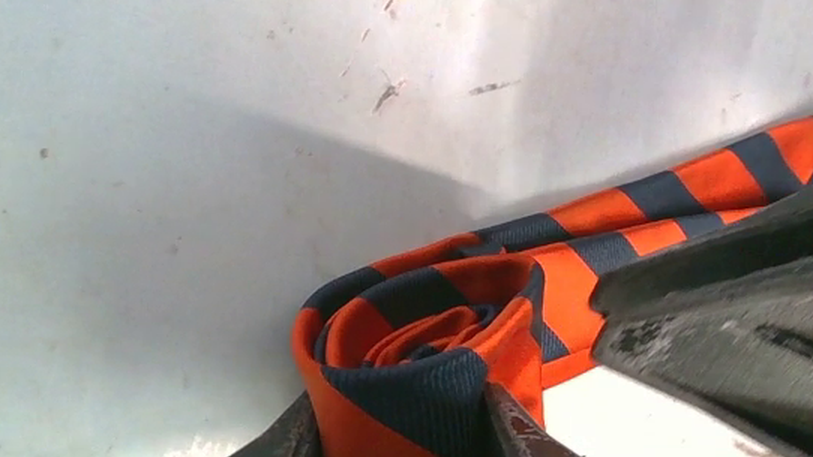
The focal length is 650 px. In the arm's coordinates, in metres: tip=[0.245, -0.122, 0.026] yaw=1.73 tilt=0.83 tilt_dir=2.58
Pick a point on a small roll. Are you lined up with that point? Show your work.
Small roll: pixel (416, 384)
Spot straight below the gripper: (360, 366)
Gap right in the picture ≈ -0.020 m, after correcting for the viewing angle (in raw pixels, the point is right of the landing spot)
Gap up in the picture ≈ 0.018 m, after correcting for the viewing angle (in raw pixels, the point is below the landing spot)
Picture right, in the arm's axes = (cos(yaw), sin(yaw)) = (cos(1.73), sin(1.73)) = (-0.159, 0.987)
Picture up, in the arm's axes = (-sin(yaw), cos(yaw)) = (-0.987, -0.159)
Move = gap right × picture right + gap up × picture up = -0.020 × (-0.159, 0.987) + 0.018 × (-0.987, -0.159) = (-0.015, -0.023) m
New position = tip + move = (0.245, -0.122) + (-0.015, -0.023) = (0.230, -0.145) m
Length of the move = √((-0.015)² + (-0.023)²) = 0.027 m
Lined up (within 0.02 m)? 0.027 ≥ 0.02, so no
